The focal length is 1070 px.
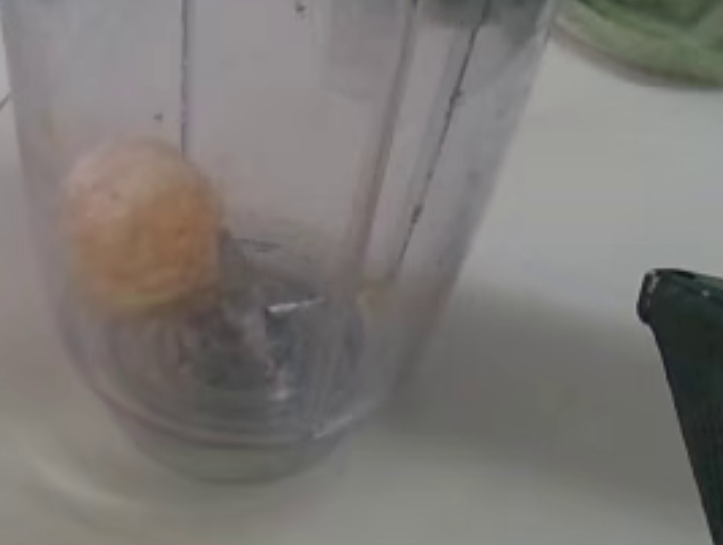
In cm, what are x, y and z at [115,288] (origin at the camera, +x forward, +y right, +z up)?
(24.2, -5.6, -0.4)

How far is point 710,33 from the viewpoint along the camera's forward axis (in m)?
0.51

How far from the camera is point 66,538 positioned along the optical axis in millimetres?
258

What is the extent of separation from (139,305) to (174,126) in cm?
5.2

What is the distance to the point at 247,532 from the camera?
0.880 feet

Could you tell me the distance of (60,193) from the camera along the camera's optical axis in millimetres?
233

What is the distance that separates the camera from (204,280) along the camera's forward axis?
237 mm

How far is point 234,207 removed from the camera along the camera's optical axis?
223 millimetres

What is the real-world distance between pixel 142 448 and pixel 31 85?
105 millimetres

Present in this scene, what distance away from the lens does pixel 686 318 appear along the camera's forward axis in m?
0.10

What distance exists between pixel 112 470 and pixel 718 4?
0.38m

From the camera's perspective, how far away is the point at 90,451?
282 mm

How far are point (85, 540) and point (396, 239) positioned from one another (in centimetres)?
10.4

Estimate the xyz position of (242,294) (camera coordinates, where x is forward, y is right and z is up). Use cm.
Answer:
(24.1, -2.7, -0.5)

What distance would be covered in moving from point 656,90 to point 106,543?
0.34 m

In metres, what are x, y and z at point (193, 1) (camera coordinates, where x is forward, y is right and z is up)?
(0.189, -0.030, 0.049)

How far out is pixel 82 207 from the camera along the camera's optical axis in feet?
0.76
